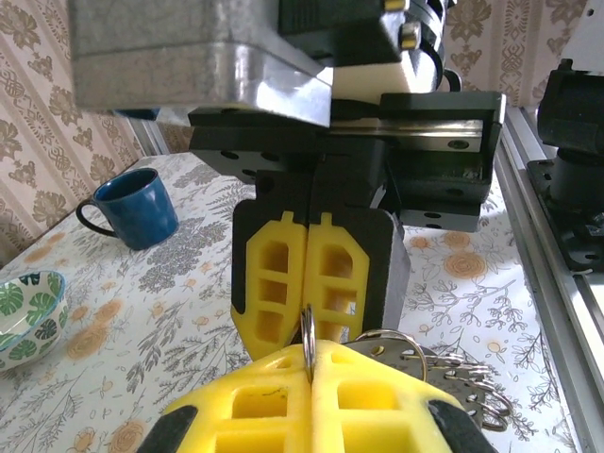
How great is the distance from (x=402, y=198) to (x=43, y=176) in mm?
706

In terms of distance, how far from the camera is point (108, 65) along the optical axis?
0.202 ft

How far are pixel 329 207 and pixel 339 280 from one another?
2.2 cm

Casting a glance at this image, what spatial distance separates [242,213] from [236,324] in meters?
0.038

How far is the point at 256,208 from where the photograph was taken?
0.121 m

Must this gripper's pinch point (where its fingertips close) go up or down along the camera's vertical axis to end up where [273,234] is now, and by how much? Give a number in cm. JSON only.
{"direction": "up", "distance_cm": 3.2}

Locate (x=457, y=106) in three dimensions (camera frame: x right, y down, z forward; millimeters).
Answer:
(42, -34, 102)

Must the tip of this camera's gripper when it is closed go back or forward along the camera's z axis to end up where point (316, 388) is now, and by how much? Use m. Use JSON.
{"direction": "back", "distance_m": 0.025}

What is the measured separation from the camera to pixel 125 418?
30.3 cm

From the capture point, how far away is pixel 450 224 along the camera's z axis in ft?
0.471

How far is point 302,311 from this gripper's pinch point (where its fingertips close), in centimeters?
2.2

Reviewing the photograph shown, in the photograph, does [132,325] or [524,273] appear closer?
[524,273]

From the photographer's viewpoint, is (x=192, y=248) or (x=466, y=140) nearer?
(x=466, y=140)

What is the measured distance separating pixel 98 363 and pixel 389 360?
0.353 metres

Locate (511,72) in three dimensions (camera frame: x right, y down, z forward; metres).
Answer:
(0.338, -0.254, 0.596)

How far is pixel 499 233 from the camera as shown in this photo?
389 mm

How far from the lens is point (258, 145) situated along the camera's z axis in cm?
12.1

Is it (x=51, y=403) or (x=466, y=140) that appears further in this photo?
(x=51, y=403)

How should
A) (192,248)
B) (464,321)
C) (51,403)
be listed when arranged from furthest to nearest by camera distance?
(192,248), (51,403), (464,321)

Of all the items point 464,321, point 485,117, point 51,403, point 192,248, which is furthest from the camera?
point 192,248

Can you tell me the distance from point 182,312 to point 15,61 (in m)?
0.539

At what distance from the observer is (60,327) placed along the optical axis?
378mm

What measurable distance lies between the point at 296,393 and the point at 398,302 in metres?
0.063

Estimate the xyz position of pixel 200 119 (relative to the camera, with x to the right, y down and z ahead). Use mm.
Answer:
(-36, -37, 126)

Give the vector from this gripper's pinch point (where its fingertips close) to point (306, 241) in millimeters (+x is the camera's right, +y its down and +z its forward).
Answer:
(-1, -30, 21)

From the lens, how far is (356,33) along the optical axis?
6.1cm

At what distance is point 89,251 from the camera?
53.9 centimetres
